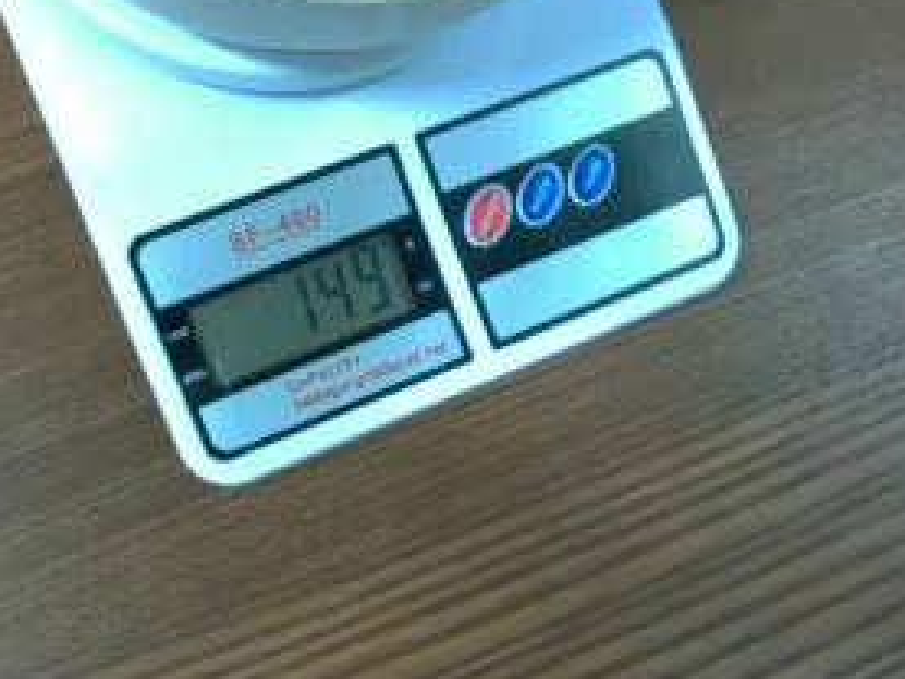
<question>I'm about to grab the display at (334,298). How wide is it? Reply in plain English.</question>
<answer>Probably around 19mm.</answer>
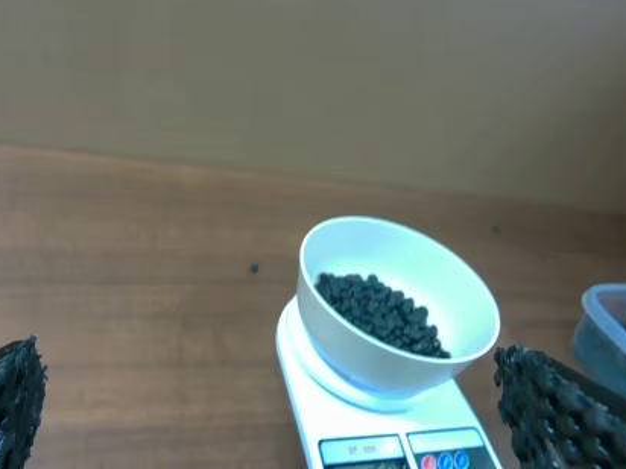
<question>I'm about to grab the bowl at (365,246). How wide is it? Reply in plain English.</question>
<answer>Probably around 159mm.</answer>
